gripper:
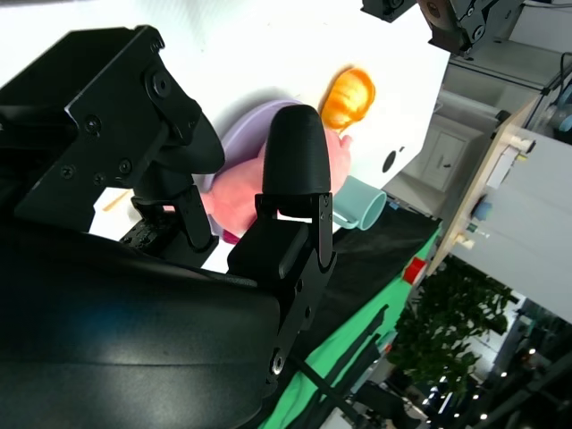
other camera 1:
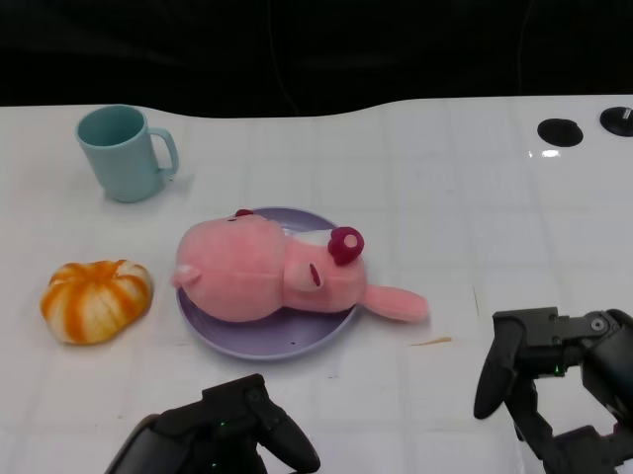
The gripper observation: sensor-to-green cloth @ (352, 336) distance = 106 centimetres
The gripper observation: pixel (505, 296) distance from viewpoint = 390 centimetres
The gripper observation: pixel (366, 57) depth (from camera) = 54 centimetres
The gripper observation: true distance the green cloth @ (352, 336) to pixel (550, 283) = 185 centimetres
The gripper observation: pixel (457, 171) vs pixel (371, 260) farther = Pixel (457, 171)
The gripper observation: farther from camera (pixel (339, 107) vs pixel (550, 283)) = Pixel (550, 283)
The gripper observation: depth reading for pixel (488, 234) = 232 centimetres
